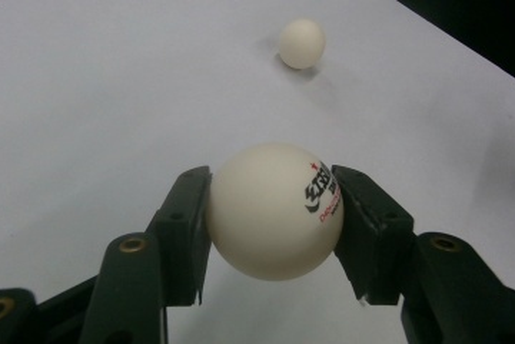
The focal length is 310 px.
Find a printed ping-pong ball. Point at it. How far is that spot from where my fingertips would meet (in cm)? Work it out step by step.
Where the fingertips would meet: at (268, 190), depth ≈ 11.2 cm
Printed ping-pong ball: at (275, 205), depth ≈ 6.2 cm
Ahead = object depth - fingertip depth = 6.2 - 11.2 = -5.0 cm
Right of the fingertips ≈ -0.3 cm
Down from the fingertips ≈ 0.0 cm
Distance = √(ahead² + right² + down²) = √((-5.0)² + (-0.3)² + 0.0²) = 5.0 cm
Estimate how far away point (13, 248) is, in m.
0.146
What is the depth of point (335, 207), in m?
0.067
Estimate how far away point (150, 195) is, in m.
0.178
